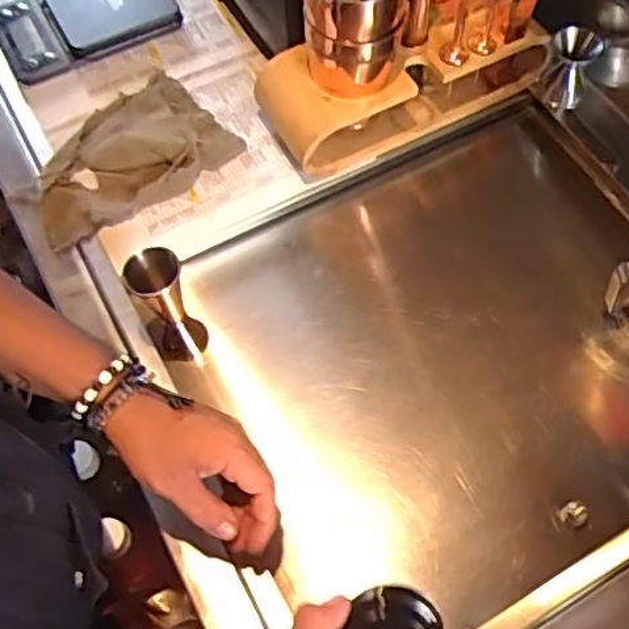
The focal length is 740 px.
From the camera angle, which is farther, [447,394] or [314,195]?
[314,195]

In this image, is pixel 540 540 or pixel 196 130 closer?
pixel 540 540

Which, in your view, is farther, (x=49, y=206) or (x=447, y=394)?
(x=49, y=206)

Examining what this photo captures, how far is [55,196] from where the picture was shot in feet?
2.40

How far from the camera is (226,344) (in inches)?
26.71

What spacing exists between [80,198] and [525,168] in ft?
1.57

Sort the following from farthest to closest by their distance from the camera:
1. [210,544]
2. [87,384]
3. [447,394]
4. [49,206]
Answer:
[49,206], [447,394], [210,544], [87,384]

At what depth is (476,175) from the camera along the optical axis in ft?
2.81

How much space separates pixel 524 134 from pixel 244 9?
33.2 centimetres

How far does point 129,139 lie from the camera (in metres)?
0.75

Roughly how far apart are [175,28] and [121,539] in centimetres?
53.5

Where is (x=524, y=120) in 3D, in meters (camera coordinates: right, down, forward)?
(0.229, -0.212, 0.806)

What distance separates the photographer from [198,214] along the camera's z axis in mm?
731

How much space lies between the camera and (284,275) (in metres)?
0.72

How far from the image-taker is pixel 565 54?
2.446ft

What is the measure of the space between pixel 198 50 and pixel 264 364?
14.89 inches

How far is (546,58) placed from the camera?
2.517 ft

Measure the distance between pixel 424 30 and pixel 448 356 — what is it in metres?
0.32

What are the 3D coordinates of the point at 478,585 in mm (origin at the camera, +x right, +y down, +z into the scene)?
(130, 213, 582)

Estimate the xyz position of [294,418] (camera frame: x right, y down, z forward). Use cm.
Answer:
(-1.7, 9.1, 65.0)

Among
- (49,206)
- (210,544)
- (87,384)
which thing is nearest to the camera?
(87,384)

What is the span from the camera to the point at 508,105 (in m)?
0.79

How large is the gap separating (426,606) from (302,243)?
0.38 metres
